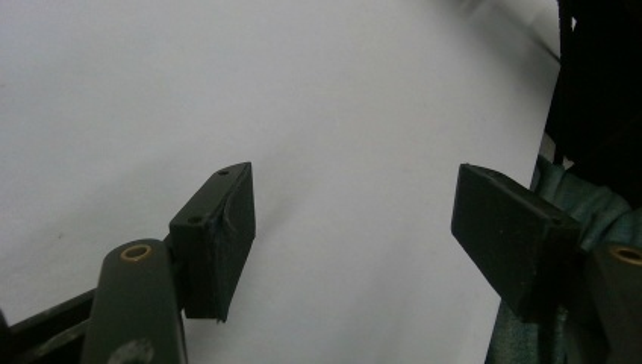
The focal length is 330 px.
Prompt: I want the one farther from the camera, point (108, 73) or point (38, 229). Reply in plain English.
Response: Point (108, 73) is the farther one.

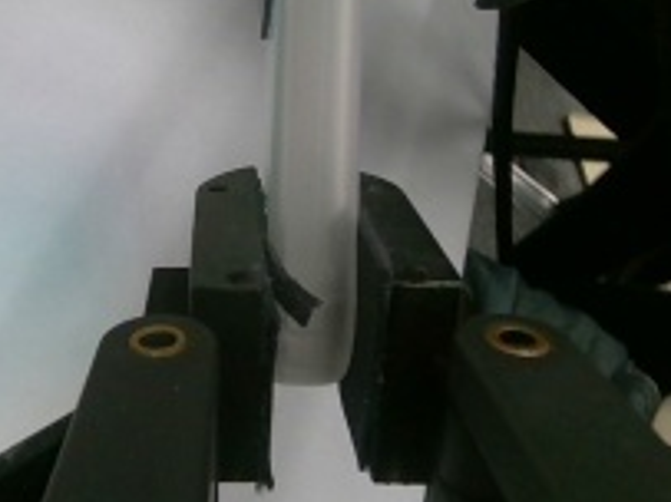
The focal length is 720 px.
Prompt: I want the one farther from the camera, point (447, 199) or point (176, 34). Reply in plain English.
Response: Point (447, 199) is the farther one.

